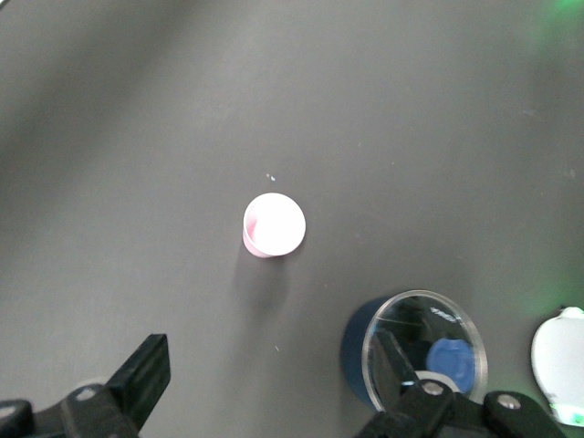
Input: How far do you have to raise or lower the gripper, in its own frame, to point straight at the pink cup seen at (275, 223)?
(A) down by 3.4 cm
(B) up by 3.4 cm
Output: B
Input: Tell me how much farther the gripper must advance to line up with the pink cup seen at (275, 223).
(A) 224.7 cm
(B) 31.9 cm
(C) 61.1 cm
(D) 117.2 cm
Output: B
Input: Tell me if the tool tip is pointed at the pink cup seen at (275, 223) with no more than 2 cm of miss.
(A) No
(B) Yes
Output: A
